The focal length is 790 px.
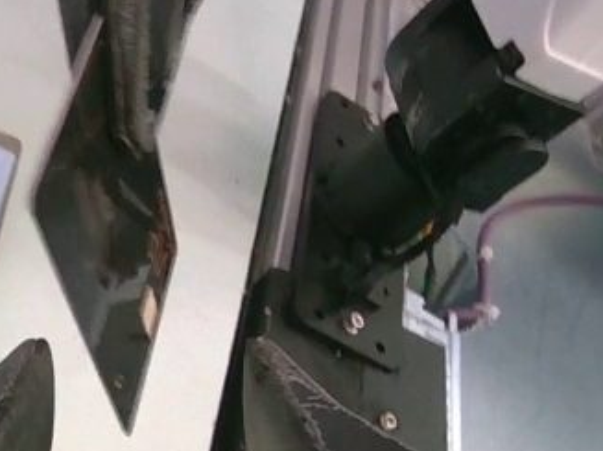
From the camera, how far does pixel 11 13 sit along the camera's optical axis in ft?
1.384

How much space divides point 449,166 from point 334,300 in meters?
0.091

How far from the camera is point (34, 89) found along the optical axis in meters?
0.400

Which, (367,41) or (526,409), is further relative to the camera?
(367,41)

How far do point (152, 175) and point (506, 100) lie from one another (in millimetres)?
252

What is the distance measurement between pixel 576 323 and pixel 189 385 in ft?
1.066

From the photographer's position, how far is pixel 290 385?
0.114m

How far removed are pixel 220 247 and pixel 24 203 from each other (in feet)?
0.354

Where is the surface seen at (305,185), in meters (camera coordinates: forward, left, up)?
(0.482, 0.000, 0.024)

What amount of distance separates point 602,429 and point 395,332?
17.2cm

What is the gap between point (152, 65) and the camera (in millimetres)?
136

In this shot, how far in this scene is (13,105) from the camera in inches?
15.17

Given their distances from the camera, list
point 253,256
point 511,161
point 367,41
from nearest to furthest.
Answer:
1. point 511,161
2. point 253,256
3. point 367,41

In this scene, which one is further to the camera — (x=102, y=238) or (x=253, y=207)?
(x=253, y=207)

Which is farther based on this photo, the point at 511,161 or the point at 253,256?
the point at 253,256

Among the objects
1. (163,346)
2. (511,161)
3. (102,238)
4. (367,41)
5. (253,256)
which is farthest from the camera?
(367,41)

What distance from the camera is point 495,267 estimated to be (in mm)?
561

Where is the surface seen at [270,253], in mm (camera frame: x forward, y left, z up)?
(439, 19, -15)

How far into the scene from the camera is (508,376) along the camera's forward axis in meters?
0.503

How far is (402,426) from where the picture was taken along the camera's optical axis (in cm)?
41.9

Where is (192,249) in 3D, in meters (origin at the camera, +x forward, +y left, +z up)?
(0.407, 0.057, -0.012)

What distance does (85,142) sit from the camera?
130mm

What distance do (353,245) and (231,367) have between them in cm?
11.5
